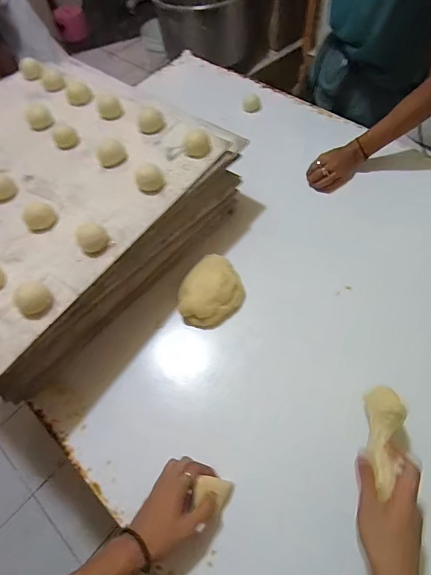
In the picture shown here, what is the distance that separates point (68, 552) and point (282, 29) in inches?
102.52

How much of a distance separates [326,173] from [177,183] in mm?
382

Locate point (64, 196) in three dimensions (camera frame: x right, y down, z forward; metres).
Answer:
(-0.277, -0.167, 0.639)

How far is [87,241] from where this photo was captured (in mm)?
565

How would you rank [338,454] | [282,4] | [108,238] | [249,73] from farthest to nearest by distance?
1. [249,73]
2. [282,4]
3. [338,454]
4. [108,238]

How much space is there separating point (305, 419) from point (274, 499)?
171 mm

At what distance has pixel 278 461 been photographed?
2.474ft

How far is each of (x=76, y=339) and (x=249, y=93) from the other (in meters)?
0.864

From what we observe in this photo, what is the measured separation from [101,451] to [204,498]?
275mm

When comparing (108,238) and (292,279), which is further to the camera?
(292,279)

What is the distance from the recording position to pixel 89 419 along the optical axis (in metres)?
0.679

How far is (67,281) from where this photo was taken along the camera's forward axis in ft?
1.735

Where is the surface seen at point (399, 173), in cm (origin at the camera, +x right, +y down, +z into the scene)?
(43.8, -27.3, 83.3)

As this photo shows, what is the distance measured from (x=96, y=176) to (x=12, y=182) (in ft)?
0.490

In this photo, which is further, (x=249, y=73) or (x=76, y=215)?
(x=249, y=73)

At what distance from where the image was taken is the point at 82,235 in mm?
568

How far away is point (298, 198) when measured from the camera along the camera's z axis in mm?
816

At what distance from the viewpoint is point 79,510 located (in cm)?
62.6

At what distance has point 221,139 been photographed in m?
0.678

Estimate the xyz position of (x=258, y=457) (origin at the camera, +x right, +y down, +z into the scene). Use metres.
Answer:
(0.093, 0.369, 0.760)

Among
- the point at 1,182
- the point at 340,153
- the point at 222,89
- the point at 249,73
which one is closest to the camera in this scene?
the point at 1,182

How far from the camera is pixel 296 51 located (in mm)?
2202

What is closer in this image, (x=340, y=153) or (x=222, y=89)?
(x=340, y=153)
